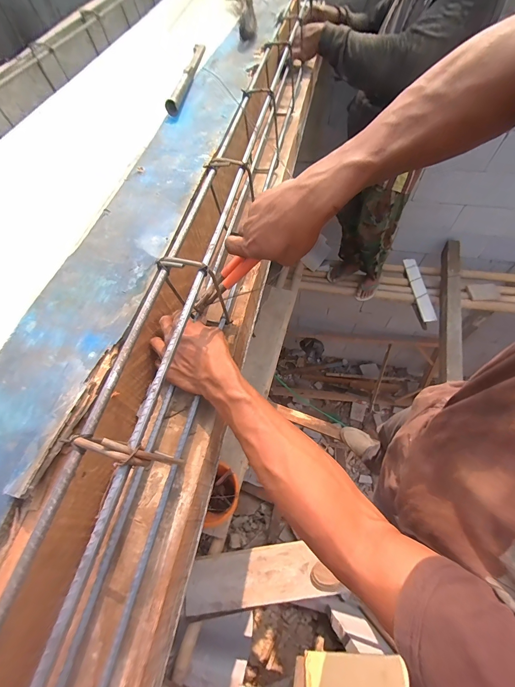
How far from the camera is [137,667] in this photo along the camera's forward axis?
285mm

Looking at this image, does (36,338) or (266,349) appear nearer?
(36,338)

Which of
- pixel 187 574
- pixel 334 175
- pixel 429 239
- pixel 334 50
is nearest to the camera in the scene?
pixel 334 175

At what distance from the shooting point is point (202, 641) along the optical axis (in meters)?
1.224

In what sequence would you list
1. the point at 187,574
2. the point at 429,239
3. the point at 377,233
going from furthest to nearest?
1. the point at 429,239
2. the point at 377,233
3. the point at 187,574

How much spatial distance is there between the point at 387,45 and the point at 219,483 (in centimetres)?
164.7

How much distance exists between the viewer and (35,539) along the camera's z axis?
217mm

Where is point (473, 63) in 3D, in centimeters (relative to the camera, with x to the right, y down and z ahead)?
(18.2, -23.6, 24.2)

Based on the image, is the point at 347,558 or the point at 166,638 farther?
the point at 166,638

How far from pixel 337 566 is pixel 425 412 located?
356 mm

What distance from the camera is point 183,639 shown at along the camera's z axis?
1181mm

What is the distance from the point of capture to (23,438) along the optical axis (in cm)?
31.1

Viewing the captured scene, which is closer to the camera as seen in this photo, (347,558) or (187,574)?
(347,558)

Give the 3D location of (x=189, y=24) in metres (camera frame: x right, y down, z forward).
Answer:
(-0.204, -0.958, 0.865)

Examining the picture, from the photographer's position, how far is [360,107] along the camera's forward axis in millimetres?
1106

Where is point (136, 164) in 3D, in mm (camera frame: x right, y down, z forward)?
(-232, -343, 552)

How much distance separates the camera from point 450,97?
251 mm

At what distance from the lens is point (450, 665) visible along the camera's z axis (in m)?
0.183

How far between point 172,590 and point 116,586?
0.062 meters

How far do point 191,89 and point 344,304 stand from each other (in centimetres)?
220.6

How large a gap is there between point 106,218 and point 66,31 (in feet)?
2.831

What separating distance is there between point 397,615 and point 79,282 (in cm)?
50.7

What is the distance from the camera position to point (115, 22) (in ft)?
3.275
